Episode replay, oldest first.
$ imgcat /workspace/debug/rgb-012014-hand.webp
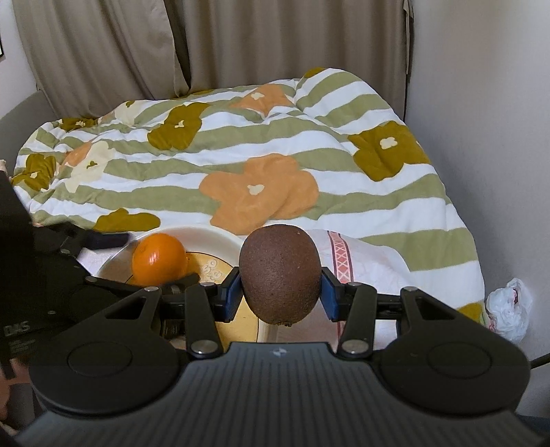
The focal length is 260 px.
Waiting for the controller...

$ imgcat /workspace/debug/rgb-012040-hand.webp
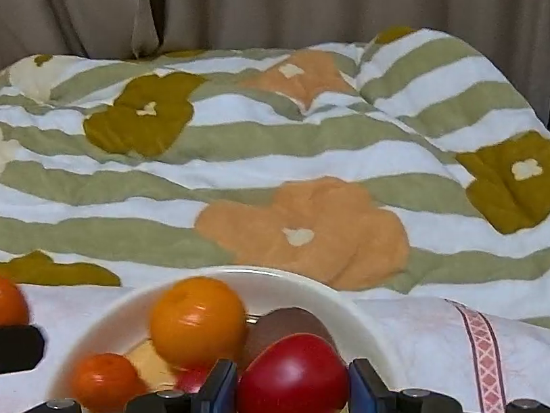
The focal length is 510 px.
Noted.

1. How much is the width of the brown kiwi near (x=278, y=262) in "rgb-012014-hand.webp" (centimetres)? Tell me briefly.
roughly 4.2cm
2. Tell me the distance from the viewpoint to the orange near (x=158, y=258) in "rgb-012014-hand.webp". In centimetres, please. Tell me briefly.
Depth: 21.1cm.
